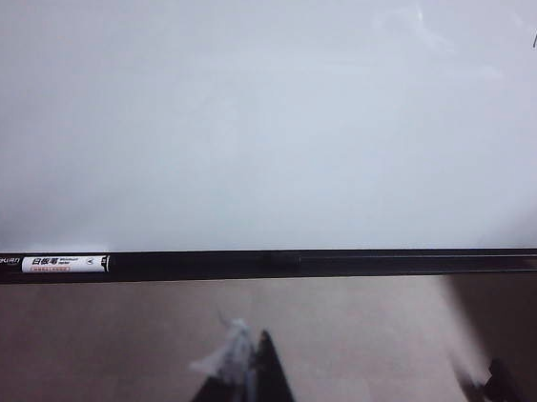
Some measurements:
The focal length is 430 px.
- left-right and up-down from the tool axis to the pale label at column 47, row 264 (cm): left by 22.2, down by 19.0
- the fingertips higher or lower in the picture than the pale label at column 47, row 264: lower
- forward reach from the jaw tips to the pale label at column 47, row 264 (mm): 246
